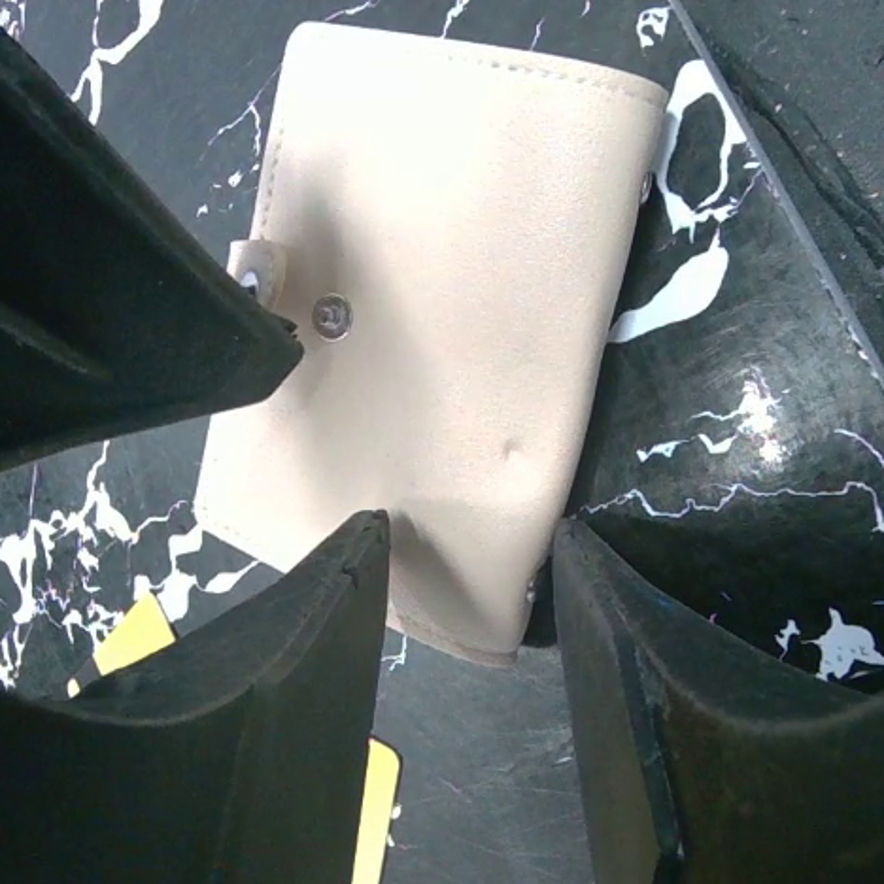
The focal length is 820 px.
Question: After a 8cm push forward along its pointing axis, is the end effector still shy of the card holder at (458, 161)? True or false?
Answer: False

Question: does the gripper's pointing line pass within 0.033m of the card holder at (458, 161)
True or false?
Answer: False

